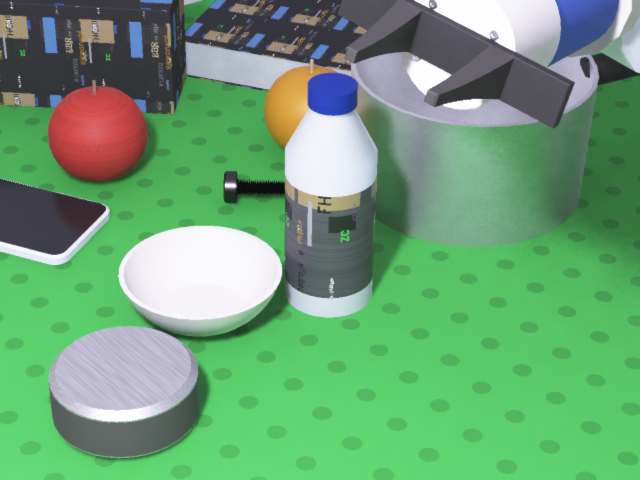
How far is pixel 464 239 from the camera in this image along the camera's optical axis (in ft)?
3.406

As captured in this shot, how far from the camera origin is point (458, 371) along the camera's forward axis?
3.048ft

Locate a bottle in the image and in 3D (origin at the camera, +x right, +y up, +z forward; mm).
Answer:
(330, 203), at (6, 22, 925)

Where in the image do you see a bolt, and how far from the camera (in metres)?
(248,187), 1.076 metres

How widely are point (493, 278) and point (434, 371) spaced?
10.8 cm

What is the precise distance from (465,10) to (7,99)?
0.573 meters

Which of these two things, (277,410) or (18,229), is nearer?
(277,410)

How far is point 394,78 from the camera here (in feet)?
3.716

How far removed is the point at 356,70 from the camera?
1.048 m

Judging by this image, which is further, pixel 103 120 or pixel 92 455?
pixel 103 120

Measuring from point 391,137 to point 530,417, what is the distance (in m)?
0.225

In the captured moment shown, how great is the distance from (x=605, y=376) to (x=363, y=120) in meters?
0.246

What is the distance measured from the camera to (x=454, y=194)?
1.018 metres

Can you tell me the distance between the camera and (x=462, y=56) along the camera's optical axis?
2.336ft

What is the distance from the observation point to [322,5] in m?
1.280

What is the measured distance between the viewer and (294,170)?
3.033ft

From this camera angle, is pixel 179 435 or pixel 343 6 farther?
pixel 179 435

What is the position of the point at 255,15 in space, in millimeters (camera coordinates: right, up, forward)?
(-53, 185, 1262)

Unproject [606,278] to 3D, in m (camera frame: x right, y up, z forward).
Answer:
(0.189, -0.025, 1.013)
